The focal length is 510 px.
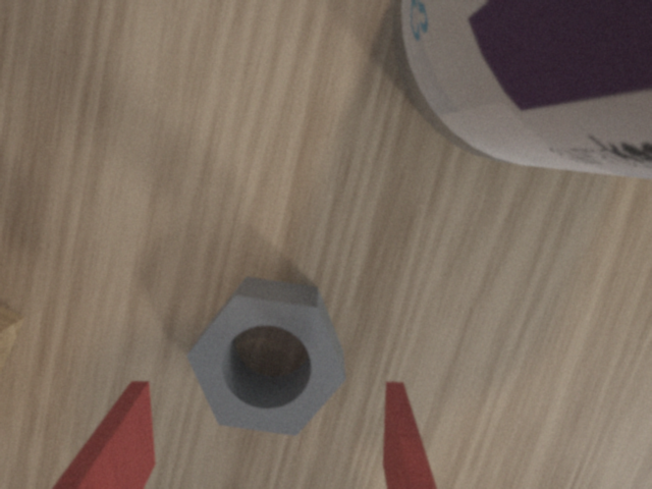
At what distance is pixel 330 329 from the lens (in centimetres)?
12.5

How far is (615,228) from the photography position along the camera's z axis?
5.09 inches

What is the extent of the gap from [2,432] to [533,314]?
0.146m

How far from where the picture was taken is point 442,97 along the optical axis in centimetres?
9.5

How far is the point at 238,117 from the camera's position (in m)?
0.124

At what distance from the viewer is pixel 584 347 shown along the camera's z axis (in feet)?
0.444

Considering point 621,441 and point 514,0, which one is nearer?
point 514,0

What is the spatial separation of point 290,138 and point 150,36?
0.131 ft

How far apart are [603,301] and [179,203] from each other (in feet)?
0.365

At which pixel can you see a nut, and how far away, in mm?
(258, 391), 127 mm

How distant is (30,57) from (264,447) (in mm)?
114

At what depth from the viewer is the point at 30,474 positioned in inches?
5.59

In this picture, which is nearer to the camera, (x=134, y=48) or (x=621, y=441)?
(x=134, y=48)

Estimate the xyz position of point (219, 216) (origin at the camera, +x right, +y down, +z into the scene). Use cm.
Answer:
(-2.7, -0.7, 12.8)

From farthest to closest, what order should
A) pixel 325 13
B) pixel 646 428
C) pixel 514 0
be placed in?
pixel 646 428 → pixel 325 13 → pixel 514 0

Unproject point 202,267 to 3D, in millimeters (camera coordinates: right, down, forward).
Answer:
(-32, 6, 131)

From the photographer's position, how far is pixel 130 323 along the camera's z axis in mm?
134

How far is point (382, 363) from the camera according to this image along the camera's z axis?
0.446 feet
